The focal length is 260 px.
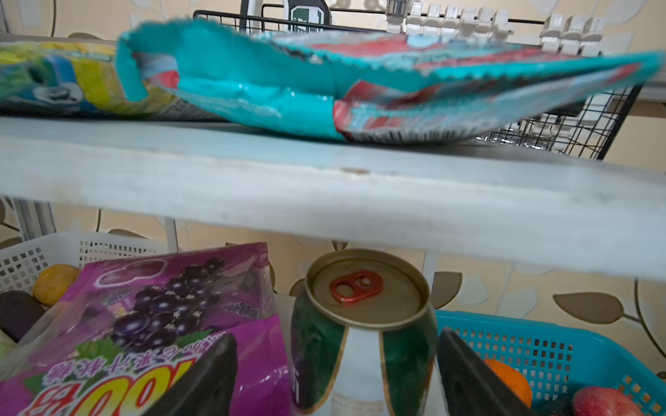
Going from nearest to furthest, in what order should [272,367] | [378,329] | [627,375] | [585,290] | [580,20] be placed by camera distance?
[378,329], [272,367], [580,20], [627,375], [585,290]

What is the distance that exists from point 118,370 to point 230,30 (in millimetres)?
148

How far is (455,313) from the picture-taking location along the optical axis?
370 millimetres

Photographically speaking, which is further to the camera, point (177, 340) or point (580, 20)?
point (580, 20)

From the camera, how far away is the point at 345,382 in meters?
0.084

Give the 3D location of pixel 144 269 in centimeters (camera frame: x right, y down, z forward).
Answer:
(-13.5, 4.1, 18.9)

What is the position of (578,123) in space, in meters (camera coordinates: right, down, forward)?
(0.205, -0.066, 0.207)

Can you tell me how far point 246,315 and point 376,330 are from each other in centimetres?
10.3

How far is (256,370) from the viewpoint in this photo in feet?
0.404

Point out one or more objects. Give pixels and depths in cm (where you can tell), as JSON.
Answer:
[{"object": "purple packet", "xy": [161, 315], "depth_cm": 15.6}, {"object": "can", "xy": [363, 295]}]

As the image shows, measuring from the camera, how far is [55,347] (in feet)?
0.437

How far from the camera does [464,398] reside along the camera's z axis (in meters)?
0.077

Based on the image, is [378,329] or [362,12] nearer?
[378,329]

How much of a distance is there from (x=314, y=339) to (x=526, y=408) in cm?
5.8

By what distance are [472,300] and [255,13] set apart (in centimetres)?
49.6

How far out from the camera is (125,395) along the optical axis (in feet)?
0.372

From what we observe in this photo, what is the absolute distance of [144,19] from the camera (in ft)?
1.305

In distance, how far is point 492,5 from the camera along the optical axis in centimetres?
32.6
